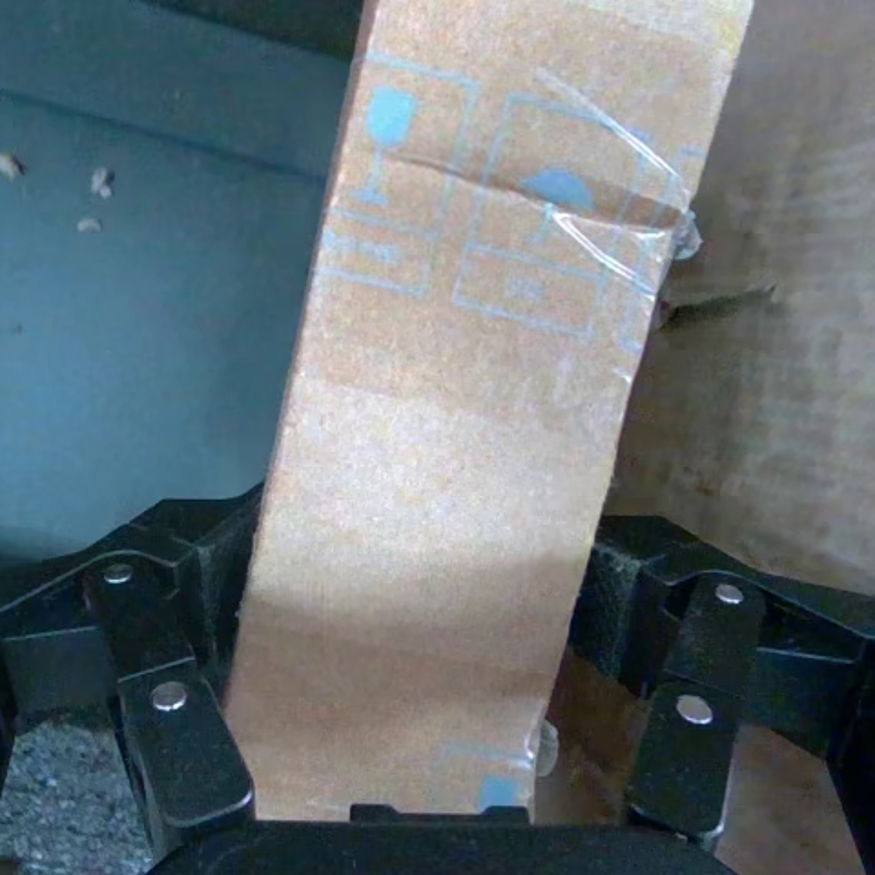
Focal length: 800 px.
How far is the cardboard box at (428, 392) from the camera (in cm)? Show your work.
Real size ≈ 5.0 cm
Edges: (295, 364), (617, 432)
Size in pixels = √((617 - 295)² + (432 - 364)²) = 329 px
Depth = focal length × real size / size in pixels = 800 × 5.0 / 329 = 12.2 cm
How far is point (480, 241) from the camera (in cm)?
11.7
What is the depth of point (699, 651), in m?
0.098
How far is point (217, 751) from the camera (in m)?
0.081
